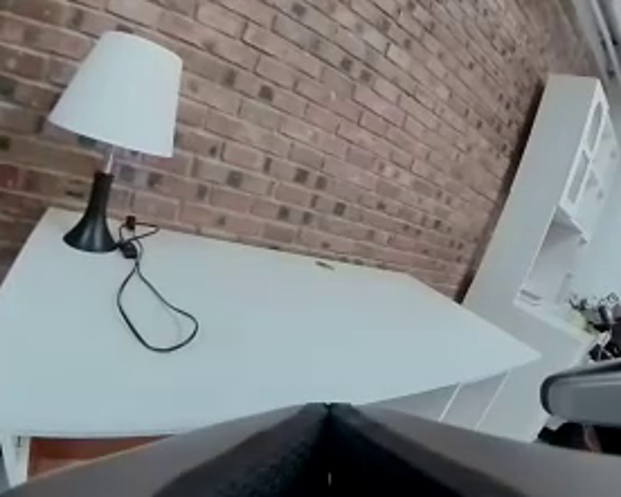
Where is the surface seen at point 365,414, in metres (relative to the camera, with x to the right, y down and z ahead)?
(0.017, 0.053, 0.102)

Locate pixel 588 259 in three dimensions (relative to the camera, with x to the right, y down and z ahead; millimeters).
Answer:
(1945, 92, 1981)

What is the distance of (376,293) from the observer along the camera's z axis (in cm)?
94.2

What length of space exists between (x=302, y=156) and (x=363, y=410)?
0.907 metres

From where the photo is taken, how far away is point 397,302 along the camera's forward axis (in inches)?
36.82

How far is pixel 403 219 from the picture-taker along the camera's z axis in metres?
1.279

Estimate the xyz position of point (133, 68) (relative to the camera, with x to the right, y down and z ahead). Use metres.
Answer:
(-0.271, -0.273, 0.450)

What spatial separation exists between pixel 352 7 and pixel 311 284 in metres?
0.790

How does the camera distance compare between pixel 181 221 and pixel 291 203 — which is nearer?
pixel 181 221

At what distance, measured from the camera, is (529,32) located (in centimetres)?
131.1

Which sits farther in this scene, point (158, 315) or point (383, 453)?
point (158, 315)

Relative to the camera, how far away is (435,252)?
1.479 meters

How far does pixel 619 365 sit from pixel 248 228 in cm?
88.0

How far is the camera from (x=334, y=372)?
1.564ft

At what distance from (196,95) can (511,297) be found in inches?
60.65

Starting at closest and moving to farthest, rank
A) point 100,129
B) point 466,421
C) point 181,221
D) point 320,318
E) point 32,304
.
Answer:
point 32,304 → point 100,129 → point 320,318 → point 181,221 → point 466,421

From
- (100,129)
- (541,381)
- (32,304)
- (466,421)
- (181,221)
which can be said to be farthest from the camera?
(541,381)

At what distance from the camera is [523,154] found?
5.321ft

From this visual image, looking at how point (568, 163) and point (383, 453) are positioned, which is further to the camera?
point (568, 163)

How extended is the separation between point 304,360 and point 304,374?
0.110ft

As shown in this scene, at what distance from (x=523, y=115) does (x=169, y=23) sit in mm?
1651

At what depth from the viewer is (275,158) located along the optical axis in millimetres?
914

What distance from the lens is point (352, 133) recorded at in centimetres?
101.3
